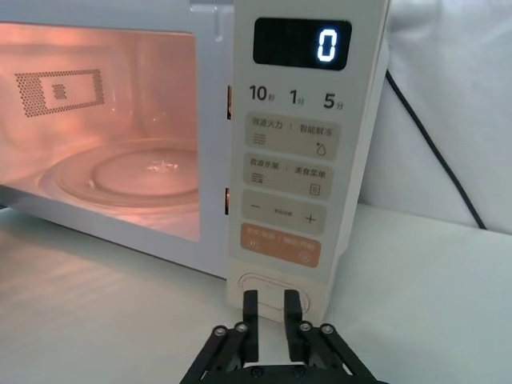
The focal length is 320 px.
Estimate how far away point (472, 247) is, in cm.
40.5
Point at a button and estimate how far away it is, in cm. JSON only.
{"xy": [278, 211], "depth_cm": 21.4}
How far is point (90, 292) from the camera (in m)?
0.294
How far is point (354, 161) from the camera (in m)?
0.184
